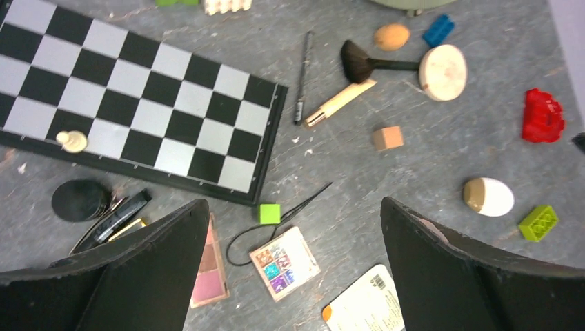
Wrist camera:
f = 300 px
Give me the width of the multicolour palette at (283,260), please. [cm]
6.9 cm

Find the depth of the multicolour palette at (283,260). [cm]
38.4 cm

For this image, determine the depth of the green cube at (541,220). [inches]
19.8 in

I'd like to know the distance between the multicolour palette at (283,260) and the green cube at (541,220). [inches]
17.7 in

